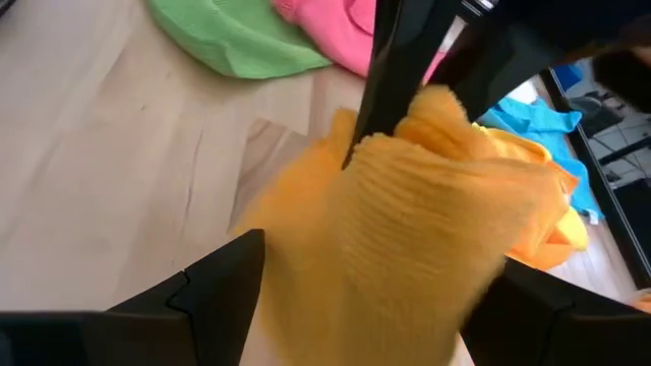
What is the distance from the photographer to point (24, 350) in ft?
0.117

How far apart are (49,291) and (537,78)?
2.678ft

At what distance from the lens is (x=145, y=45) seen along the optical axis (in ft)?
0.754

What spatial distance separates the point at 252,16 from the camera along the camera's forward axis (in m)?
0.280

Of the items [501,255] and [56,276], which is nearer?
[501,255]

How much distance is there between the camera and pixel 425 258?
0.260 ft

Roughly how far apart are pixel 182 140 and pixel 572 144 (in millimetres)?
673

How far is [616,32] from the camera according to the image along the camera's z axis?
8.7cm

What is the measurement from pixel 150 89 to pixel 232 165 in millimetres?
72

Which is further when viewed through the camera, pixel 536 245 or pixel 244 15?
pixel 536 245

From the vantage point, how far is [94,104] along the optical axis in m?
0.193

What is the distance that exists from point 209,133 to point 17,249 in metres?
0.116

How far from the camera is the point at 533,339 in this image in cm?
6.4

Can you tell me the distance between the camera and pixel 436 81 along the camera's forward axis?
101 mm

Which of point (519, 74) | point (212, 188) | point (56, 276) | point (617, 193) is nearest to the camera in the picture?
point (519, 74)

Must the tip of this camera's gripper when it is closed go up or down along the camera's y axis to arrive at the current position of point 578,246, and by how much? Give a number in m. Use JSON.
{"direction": "down", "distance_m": 0.057}

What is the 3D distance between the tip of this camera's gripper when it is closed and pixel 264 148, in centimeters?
15.0

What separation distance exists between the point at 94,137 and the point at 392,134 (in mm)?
172

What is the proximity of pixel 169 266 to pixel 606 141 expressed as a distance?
4.003 m

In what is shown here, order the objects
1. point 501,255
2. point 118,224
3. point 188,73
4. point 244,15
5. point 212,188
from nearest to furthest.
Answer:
1. point 501,255
2. point 118,224
3. point 212,188
4. point 188,73
5. point 244,15

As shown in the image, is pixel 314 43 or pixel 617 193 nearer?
pixel 314 43

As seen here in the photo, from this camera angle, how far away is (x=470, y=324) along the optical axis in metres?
0.084

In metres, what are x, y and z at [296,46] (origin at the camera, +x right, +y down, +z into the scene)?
(-0.024, -0.123, 0.294)

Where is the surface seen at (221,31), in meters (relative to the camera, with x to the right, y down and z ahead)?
(-0.077, -0.116, 0.248)

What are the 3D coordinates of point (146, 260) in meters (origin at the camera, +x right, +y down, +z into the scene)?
(-0.092, 0.040, 0.171)

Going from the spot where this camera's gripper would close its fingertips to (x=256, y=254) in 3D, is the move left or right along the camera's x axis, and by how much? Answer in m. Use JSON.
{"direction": "left", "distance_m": 0.029}

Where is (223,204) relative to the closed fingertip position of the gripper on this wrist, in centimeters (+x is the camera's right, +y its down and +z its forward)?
(-7.3, -0.6, 9.8)
